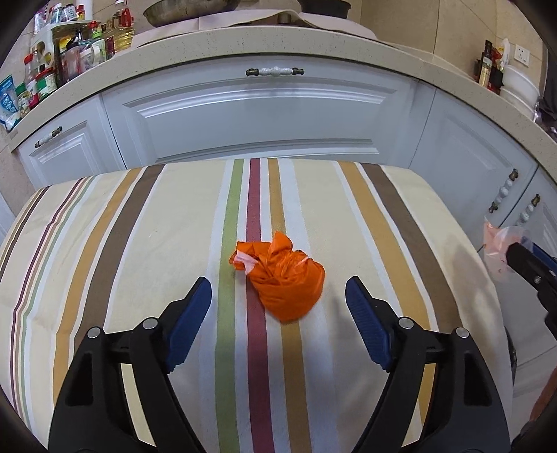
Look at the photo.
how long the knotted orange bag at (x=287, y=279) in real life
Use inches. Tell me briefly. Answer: Maybe 2.3 inches.
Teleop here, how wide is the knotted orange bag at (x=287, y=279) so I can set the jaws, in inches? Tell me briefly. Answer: Around 1.3 inches, I'd say.
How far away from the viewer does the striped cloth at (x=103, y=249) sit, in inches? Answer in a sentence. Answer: I'd estimate 6.1 inches.
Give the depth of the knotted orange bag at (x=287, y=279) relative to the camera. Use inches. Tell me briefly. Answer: Estimated at 4.7 inches.
